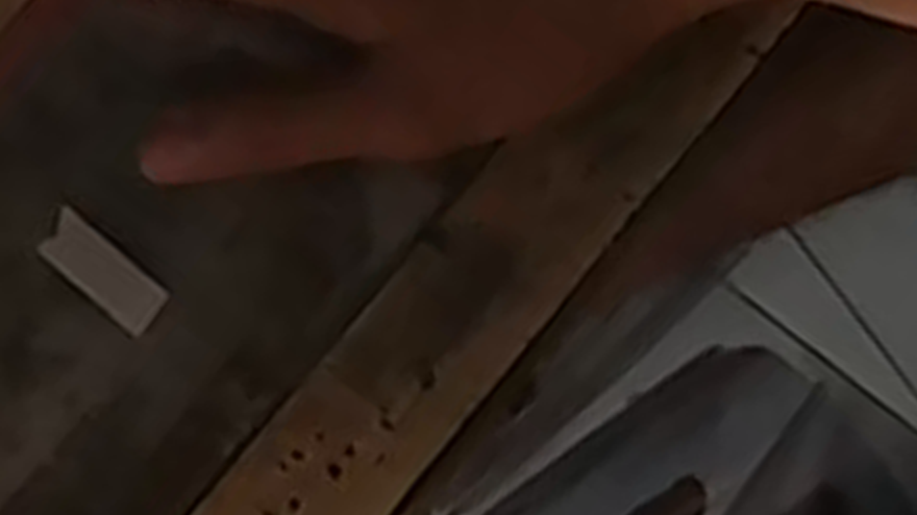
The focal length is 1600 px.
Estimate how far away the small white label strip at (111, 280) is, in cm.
35.6
